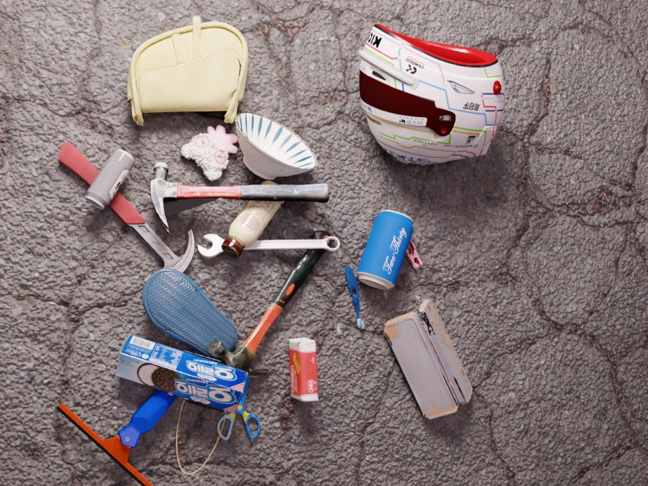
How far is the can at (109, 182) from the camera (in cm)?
111.1
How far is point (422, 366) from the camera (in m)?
1.219
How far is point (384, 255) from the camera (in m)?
1.204
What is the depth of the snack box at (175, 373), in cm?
110.4
